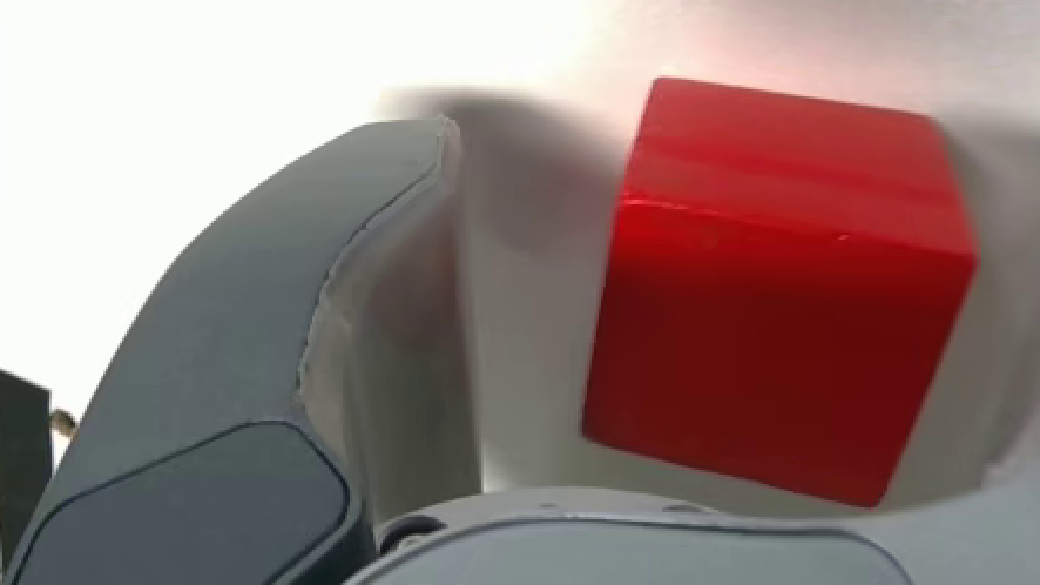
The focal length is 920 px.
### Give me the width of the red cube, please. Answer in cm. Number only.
3.9

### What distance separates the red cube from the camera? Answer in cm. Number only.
10.6

